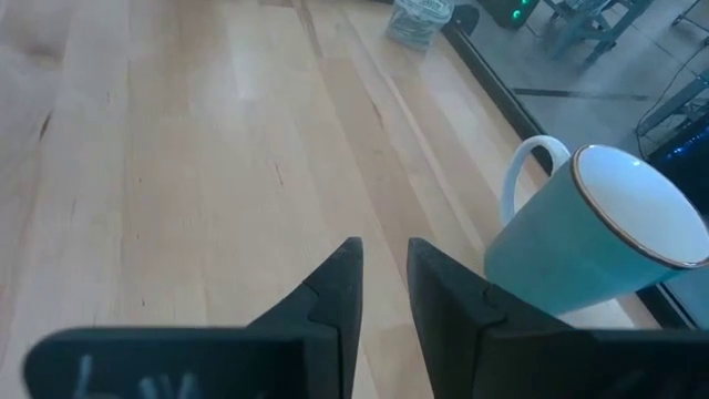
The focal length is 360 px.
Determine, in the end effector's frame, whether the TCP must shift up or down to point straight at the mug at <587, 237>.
Down.
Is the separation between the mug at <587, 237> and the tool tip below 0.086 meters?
Nope.
